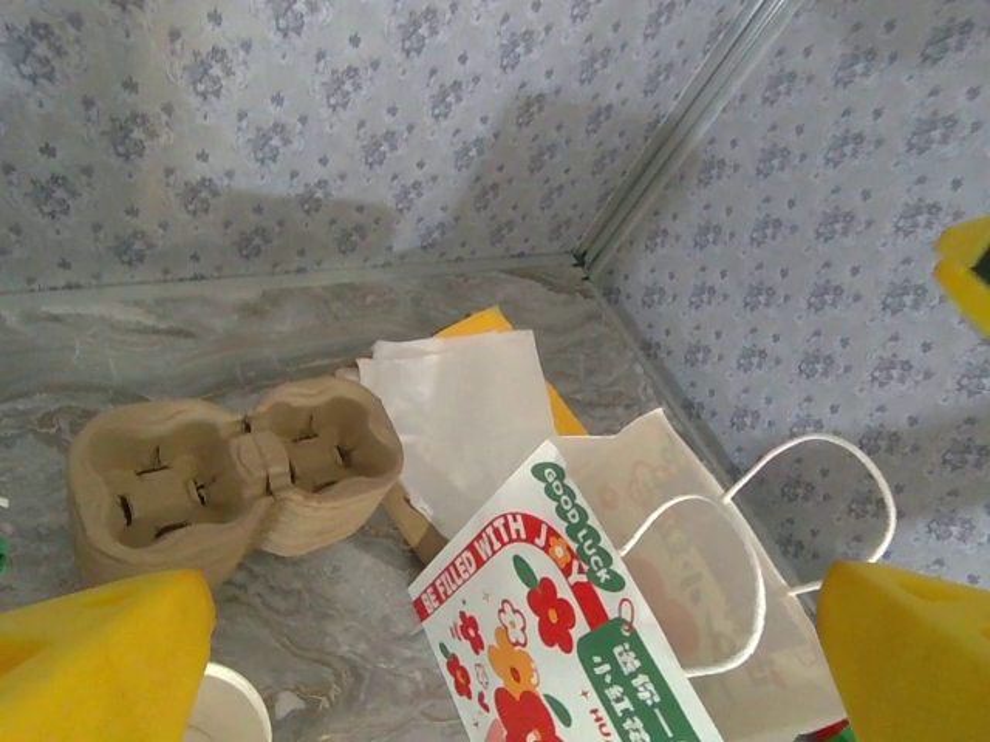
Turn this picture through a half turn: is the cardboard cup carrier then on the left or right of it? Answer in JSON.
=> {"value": "right"}
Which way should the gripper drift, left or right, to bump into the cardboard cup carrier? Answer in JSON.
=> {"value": "left"}
